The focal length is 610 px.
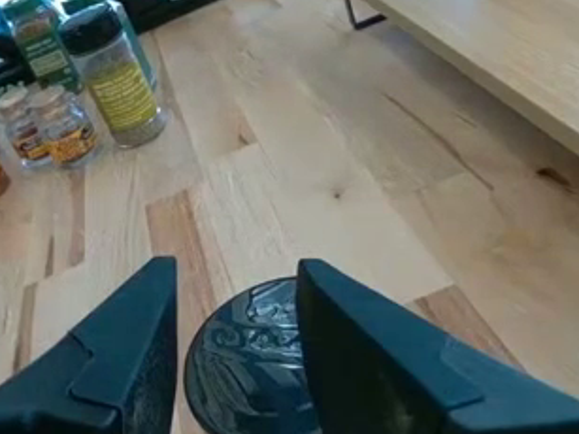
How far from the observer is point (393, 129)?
1.259ft

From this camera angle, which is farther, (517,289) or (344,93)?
(344,93)

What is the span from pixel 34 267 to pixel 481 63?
28.9 centimetres

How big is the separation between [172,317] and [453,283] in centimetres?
21.0

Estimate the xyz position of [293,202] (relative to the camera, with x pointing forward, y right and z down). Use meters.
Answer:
(0.354, 0.001, -0.008)

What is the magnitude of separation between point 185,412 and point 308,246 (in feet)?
0.348

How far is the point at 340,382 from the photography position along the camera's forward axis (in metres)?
0.087

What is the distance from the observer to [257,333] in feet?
0.440

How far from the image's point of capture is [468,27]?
1.173ft

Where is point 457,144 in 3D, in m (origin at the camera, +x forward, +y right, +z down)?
(0.354, 0.090, -0.041)

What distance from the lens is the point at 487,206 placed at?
31.0 cm

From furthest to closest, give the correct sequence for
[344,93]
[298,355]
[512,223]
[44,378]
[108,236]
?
1. [344,93]
2. [108,236]
3. [512,223]
4. [298,355]
5. [44,378]

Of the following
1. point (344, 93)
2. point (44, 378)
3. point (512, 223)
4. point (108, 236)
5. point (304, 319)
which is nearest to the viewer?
point (44, 378)

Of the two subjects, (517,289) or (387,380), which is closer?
(387,380)

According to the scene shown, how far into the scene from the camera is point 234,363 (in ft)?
0.427

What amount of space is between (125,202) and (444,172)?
20.4 cm

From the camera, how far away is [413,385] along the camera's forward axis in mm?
67

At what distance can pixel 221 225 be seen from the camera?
14.07 inches

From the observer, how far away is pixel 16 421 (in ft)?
0.109

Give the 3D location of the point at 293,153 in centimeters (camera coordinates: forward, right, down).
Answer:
(39.5, 0.1, -4.1)

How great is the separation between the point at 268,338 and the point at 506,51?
0.819 ft

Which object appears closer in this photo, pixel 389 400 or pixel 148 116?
pixel 389 400

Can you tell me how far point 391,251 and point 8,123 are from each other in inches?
13.27
